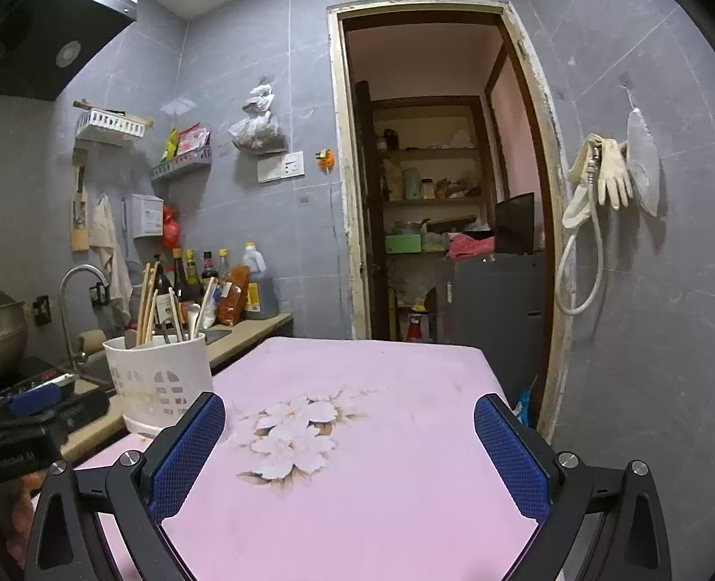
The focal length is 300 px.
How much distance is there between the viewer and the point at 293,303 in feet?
3.32

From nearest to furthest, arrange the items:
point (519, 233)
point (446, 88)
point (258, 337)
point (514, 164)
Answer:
point (258, 337), point (519, 233), point (514, 164), point (446, 88)

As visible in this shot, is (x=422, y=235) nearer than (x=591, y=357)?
No

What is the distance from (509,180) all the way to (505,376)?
48.90 inches

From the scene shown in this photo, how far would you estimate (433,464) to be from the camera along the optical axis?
0.820 ft

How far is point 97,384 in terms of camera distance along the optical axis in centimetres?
41.8

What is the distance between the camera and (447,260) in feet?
4.58

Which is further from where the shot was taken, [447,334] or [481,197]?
[481,197]

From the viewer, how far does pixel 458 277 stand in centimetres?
125.8

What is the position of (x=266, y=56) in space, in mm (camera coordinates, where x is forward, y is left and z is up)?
(889, 349, 945)

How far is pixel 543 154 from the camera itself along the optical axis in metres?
0.83

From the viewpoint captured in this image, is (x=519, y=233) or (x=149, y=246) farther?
(x=519, y=233)

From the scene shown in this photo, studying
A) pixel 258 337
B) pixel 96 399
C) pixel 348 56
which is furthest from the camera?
pixel 348 56

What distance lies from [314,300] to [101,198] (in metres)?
0.85

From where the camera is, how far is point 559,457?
61mm

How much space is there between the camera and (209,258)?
1003 mm

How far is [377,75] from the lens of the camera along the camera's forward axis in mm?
1917

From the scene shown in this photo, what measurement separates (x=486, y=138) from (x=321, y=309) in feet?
5.96

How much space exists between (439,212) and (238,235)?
1555mm

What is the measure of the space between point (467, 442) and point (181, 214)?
1.24m

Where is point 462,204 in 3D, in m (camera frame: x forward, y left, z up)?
(2.071, -0.783, 0.639)

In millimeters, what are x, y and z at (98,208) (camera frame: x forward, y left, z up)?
(685, 849, 289)

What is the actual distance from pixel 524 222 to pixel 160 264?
5.111 ft
